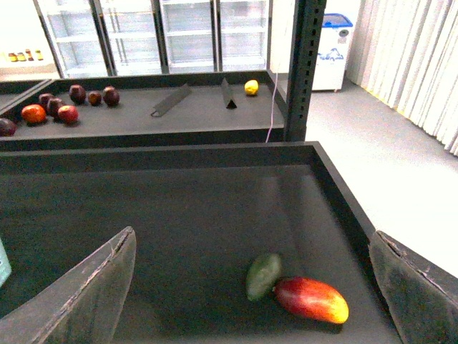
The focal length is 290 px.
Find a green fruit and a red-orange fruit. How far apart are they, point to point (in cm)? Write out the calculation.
Green fruit: pixel (262, 276), depth ~ 49.5 cm
Red-orange fruit: pixel (312, 299), depth ~ 45.5 cm
Gap in the image plane ~ 7.9 cm
Depth gap = 49.5 - 45.5 = 4.0 cm
Distance = sqrt(gap in the image plane**2 + depth gap**2) = sqrt(7.9**2 + 4.0**2) = 8.9 cm
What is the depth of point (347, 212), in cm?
63.5
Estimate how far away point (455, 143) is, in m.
2.221
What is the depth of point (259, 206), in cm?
73.5
